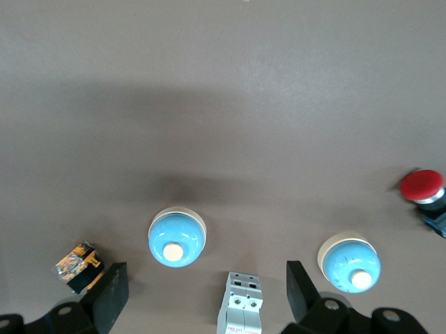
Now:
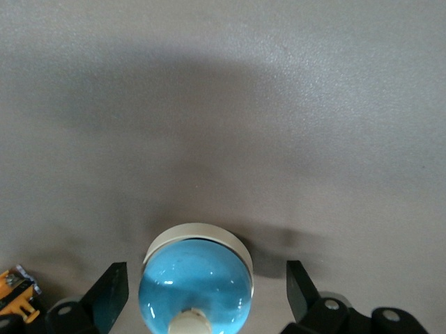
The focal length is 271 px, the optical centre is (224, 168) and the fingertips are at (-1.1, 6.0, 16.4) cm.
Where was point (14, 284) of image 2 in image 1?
[85, 250]
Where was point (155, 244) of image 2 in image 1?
[154, 220]
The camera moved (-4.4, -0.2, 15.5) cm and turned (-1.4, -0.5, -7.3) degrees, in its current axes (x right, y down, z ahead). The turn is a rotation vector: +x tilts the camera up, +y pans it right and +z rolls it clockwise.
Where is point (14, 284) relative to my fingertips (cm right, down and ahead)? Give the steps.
Same point in image 1: (85, 250)
Lens distortion: small
Corrected for the turn = (85, 250) rotated by (1.4, 0.5, 7.3) degrees = (80, 225)
Disparity in x = 80 - 14 = 66 px
Pixels from centre = 80 - 224 = -144 px
Depth = (focal length * move right - pixels from centre * move ahead) / disparity = (271 * (-4.4) - (-144) * 15.5) / 66 = (-1192.4 - (-2232)) / 66 = 1039.6 / 66 = 15.8 cm
Right of the camera ≈ -12.4 cm
Down from the camera ≈ 6.9 cm
Offset = (right, down, depth) - fingertips = (-12.4, 6.9, 15.8) - (-1.1, 6.0, 16.4) = (-11.3, 0.9, -0.6) cm
Between the fingers? no
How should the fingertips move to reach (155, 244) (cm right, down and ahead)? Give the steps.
Same point in image 1: (154, 220)
Lens distortion: small
Corrected for the turn = (154, 220) rotated by (1.4, 0.5, 7.3) degrees = (151, 204)
Disparity in y = 204 - 244 = -40 px
Pixels from centre = 204 - 168 = 36 px
Depth = (focal length * move down - pixels from centre * move ahead) / disparity = (271 * (-0.2) - 36 * 15.5) / (-40) = (-54.2 - 558) / (-40) = -612.2 / (-40) = 15.3 cm
Right of the camera = (x - centre x) * depth / focal length = (155 - 224) * 15.3 / 271 = -3.9 cm
Down from the camera = (y - centre y) * depth / focal length = (244 - 168) * 15.3 / 271 = 4.3 cm
Offset = (right, down, depth) - fingertips = (-3.9, 4.3, 15.3) - (-1.1, 6.0, 16.4) = (-2.8, -1.7, -1.1) cm
Between the fingers? maybe
